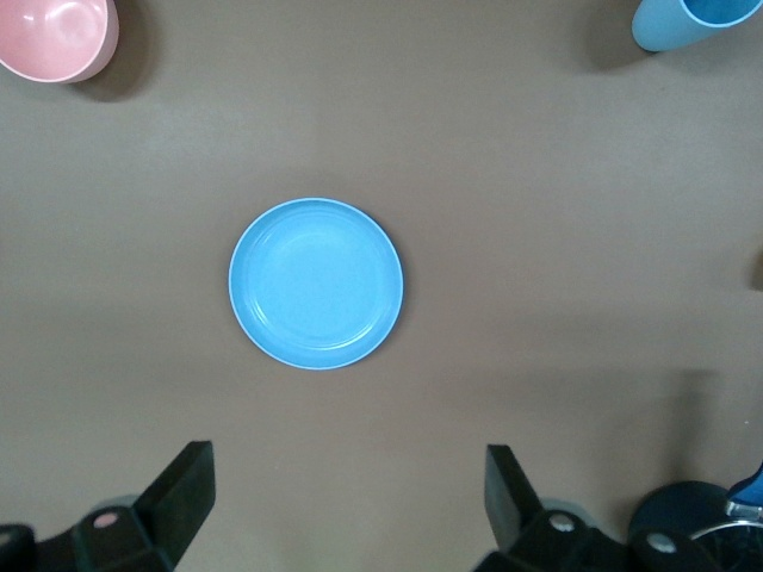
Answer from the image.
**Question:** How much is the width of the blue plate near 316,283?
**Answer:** 20.3cm

